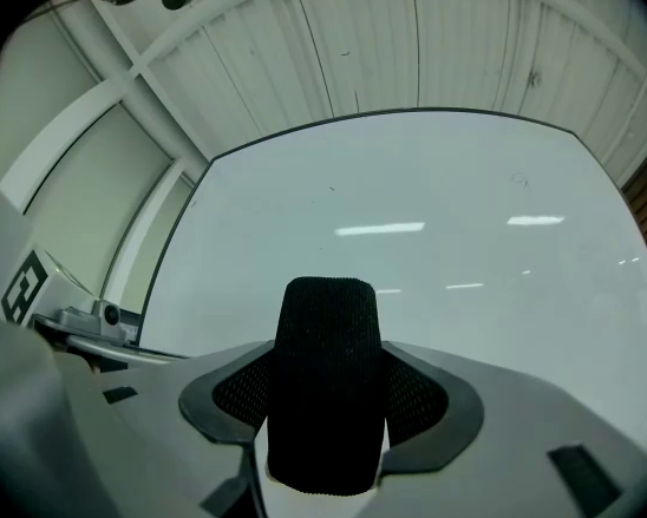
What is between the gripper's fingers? a black, textured, rounded block-like piece
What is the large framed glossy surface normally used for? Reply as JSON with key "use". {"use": "writing and drawing with dry-erase markers"}
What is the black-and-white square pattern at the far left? a fiducial marker
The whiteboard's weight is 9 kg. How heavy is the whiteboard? 9 kg
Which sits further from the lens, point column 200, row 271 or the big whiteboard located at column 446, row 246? point column 200, row 271
